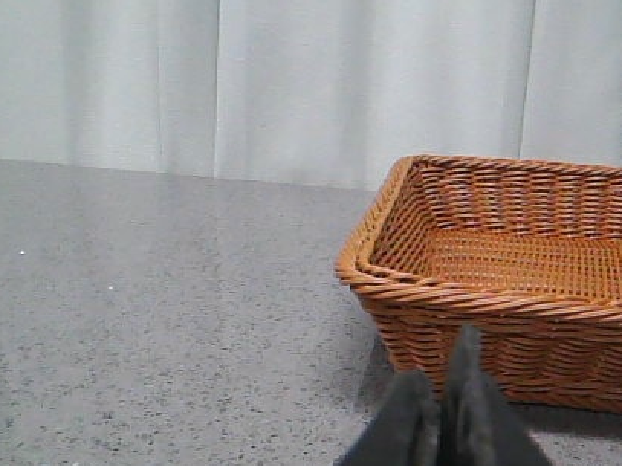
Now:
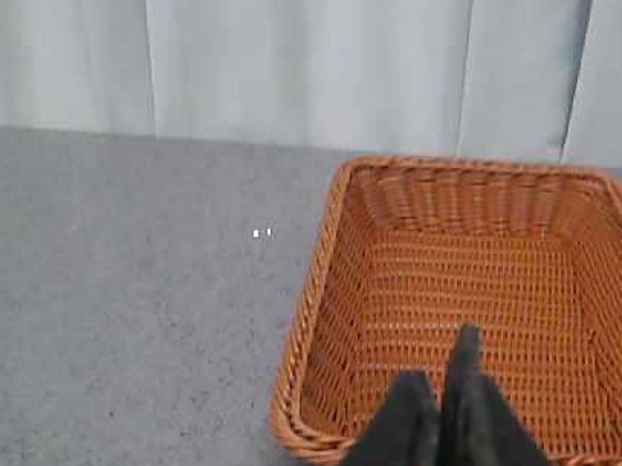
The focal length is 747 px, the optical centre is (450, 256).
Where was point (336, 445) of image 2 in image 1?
[411, 282]
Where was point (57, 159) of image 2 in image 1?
[114, 186]
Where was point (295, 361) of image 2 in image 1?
[360, 242]
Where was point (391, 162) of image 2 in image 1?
[454, 160]
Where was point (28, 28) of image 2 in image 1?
[105, 65]
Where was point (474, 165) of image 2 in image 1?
[539, 164]
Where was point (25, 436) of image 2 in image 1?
[46, 341]
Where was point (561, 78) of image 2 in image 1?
[621, 119]
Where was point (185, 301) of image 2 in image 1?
[234, 267]
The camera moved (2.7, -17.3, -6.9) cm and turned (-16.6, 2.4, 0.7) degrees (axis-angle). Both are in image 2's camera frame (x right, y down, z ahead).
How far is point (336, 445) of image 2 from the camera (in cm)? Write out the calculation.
Same point in image 1: (411, 282)
Lens distortion: small
Without the rotation = (411, 282) rotated by (16.6, -2.4, -0.7) degrees = (376, 62)
Parallax in y = 62 − 445 = -383 px
Pixels from centre = 62 − 256 = -194 px
Depth = (focal length × move down − pixels from centre × move ahead) ÷ parallax = (747 × (-17.3) − (-194) × (-6.9)) ÷ (-383) = (-12923.1 − 1338.6) ÷ (-383) = -14261.7 ÷ (-383) = 37.2 cm
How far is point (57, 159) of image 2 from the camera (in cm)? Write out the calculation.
Same point in image 1: (114, 186)
Lens distortion: small
Without the rotation = (114, 186) rotated by (16.6, -2.4, -0.7) degrees = (47, -44)
Parallax in y = -44 − 159 = -203 px
Pixels from centre = -44 − 256 = -300 px
Depth = (focal length × move down − pixels from centre × move ahead) ÷ parallax = (747 × (-17.3) − (-300) × (-6.9)) ÷ (-203) = (-12923.1 − 2070) ÷ (-203) = -14993.1 ÷ (-203) = 73.9 cm
